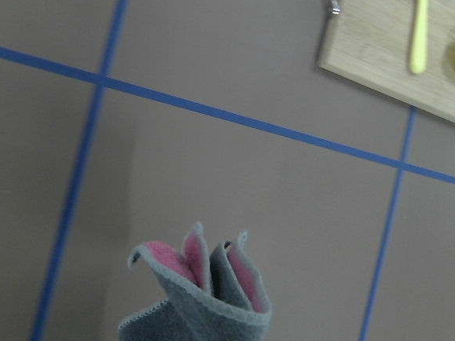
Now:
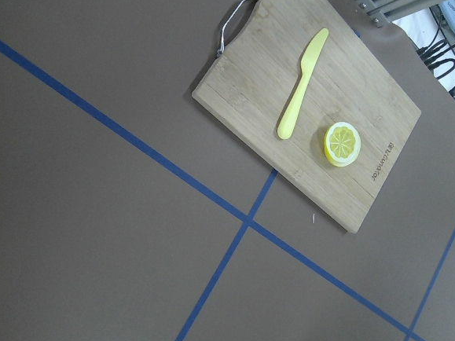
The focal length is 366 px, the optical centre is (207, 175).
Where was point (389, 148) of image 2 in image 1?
out of view
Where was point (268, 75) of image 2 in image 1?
[385, 12]
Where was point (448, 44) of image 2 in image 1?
out of view
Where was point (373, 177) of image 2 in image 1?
out of view
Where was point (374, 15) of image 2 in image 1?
out of view
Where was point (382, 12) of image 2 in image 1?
out of view
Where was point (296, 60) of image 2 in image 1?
out of view
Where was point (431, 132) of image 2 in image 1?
out of view
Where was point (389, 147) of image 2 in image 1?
out of view
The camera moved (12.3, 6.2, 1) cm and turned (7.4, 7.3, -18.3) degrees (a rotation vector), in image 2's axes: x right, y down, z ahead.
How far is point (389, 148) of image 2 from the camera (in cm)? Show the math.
Match in image 1: out of view, so can't triangulate
Estimated depth ~ 58.6 cm
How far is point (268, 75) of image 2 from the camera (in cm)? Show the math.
Match in image 1: (385, 12)
Lens distortion: small
With the camera's turn undone = (385, 12) rotated by (-7.4, -7.3, 18.3) degrees = (356, 123)
Shift in x = 356 - 268 = 88 px
Pixels from centre = 356 - 207 = 149 px
Depth = (focal length * move right - pixels from centre * move ahead) / shift = (366 * 12.3 - 149 * 1) / 88 = (4501.8 - 149) / 88 = 4352.8 / 88 = 49.5 cm
